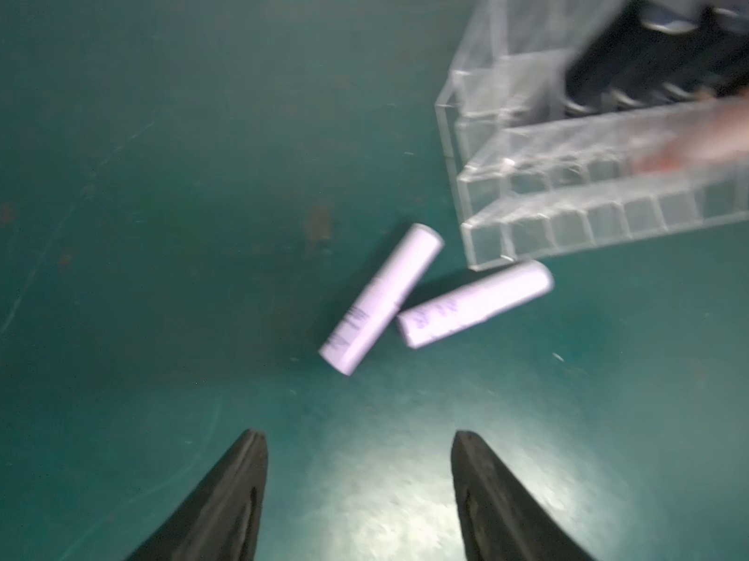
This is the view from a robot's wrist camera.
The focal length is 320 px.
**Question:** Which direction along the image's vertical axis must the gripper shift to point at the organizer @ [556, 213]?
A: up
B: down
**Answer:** A

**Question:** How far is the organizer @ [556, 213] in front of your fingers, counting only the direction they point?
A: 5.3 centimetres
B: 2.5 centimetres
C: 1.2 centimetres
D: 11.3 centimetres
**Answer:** D

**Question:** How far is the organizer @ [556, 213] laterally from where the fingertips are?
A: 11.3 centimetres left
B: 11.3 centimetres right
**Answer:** B

